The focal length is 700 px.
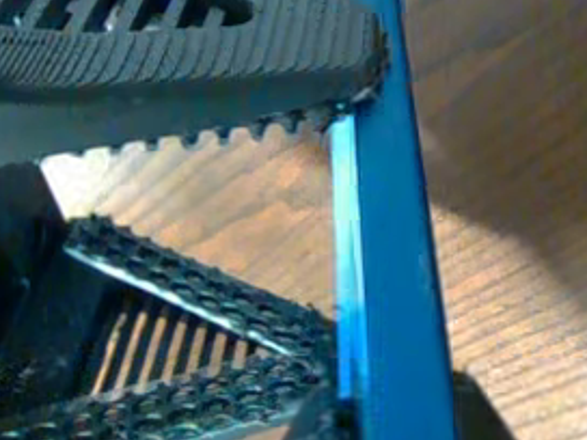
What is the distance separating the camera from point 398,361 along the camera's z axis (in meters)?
0.065

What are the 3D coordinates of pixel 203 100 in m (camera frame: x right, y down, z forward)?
(-0.009, -0.012, 0.073)

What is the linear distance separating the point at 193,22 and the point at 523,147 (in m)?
0.105

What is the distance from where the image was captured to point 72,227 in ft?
0.546

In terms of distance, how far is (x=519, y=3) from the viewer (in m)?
0.164

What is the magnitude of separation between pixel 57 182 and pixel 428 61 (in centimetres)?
28.3

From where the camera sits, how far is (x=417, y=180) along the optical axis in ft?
0.244

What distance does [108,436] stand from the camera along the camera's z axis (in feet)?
0.441

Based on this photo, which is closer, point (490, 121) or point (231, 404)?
point (231, 404)

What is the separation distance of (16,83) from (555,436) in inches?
5.71

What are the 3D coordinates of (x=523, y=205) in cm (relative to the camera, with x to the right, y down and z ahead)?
(5.6, -0.3, 16.6)

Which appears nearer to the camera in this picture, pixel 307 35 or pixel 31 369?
pixel 307 35

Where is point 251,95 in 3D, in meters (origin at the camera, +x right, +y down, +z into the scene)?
(-0.004, -0.013, 0.074)

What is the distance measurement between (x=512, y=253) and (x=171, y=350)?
3.30 inches

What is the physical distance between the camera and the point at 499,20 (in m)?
0.169

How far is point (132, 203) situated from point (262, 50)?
271 millimetres

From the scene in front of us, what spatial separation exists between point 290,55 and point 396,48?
0.016m

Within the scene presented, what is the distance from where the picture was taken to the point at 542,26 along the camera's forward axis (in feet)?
0.522

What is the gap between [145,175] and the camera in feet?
1.075

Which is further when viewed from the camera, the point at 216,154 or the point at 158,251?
the point at 216,154

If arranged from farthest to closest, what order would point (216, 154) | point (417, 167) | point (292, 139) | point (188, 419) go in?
point (216, 154)
point (292, 139)
point (188, 419)
point (417, 167)

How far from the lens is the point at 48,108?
67 mm

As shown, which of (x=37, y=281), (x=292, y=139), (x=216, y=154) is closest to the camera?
(x=37, y=281)
